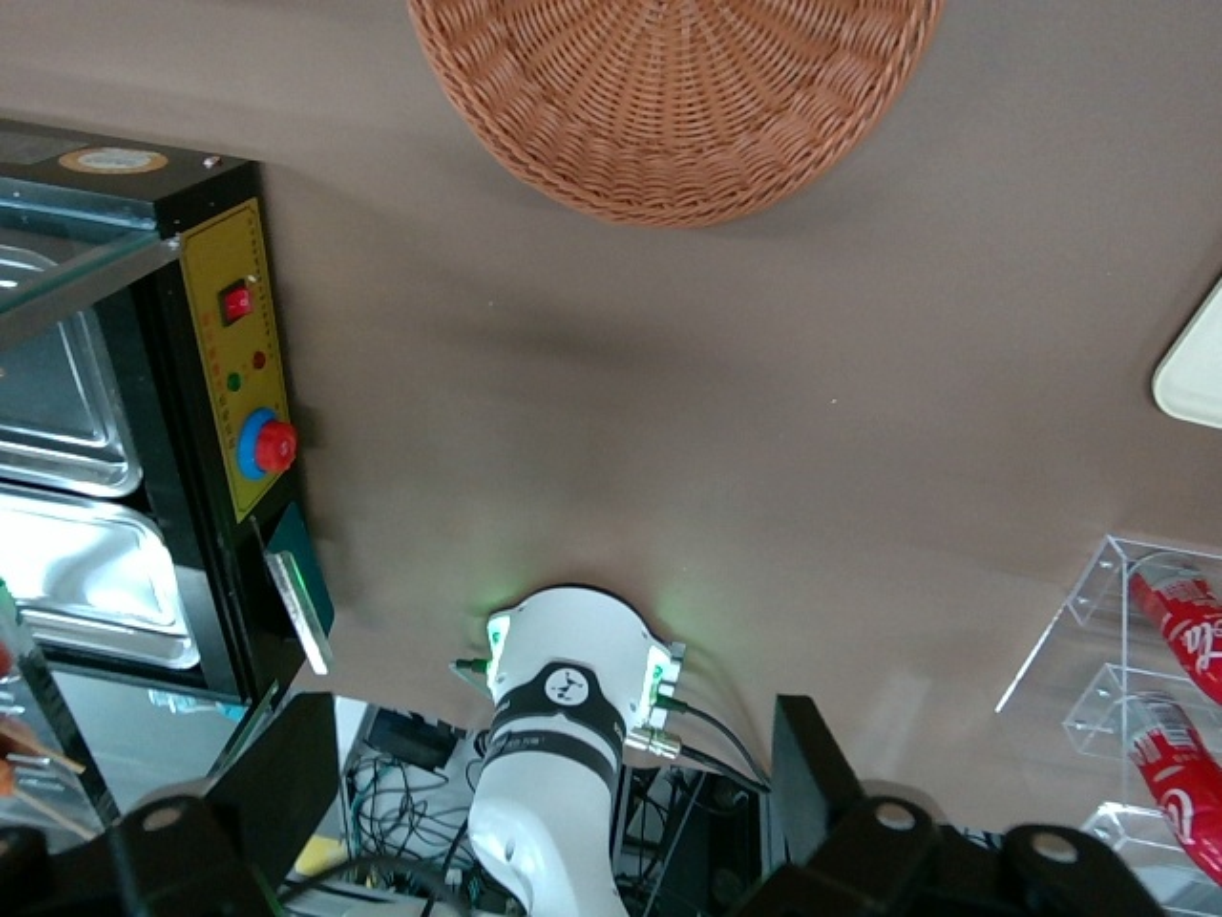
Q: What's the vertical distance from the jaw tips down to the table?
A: 42.1 cm
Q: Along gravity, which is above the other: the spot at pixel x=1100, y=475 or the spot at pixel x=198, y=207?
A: the spot at pixel x=198, y=207
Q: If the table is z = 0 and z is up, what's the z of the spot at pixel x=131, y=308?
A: 14.3 cm
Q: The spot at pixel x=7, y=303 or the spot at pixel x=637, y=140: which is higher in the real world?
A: the spot at pixel x=7, y=303
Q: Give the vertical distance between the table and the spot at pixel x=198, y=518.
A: 13.8 cm
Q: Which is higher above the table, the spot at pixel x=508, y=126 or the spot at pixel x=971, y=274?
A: the spot at pixel x=508, y=126
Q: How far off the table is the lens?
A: 52.4 cm
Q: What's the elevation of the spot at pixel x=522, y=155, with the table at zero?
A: 5.8 cm
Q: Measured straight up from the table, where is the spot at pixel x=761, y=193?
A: 5.3 cm
